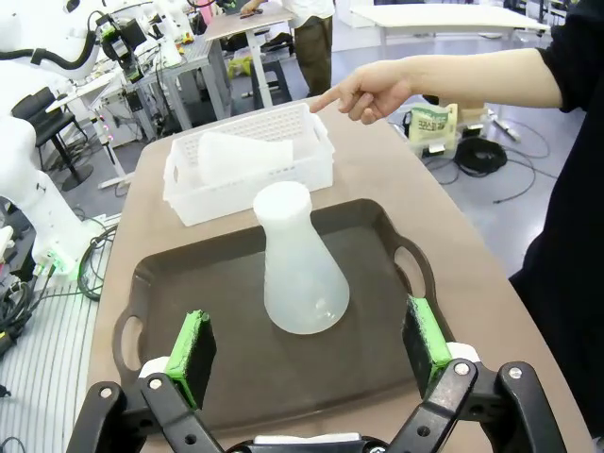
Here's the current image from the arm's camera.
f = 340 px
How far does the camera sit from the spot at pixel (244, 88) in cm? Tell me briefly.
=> Roughly 327.1 cm from the viewpoint.
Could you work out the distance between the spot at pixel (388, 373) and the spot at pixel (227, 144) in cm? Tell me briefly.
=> roughly 44.5 cm
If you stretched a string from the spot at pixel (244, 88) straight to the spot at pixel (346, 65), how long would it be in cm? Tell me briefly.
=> approx 110.1 cm
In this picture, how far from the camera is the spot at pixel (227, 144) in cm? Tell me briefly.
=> It's roughly 57.6 cm from the lens.
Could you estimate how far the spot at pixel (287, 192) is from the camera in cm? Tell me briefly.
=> Roughly 30.3 cm.
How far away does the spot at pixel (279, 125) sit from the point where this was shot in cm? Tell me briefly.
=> It's 67.8 cm away.
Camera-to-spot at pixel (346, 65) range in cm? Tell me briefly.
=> Approximately 331.3 cm.
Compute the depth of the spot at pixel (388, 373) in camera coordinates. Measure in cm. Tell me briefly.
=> Roughly 34.4 cm from the viewpoint.
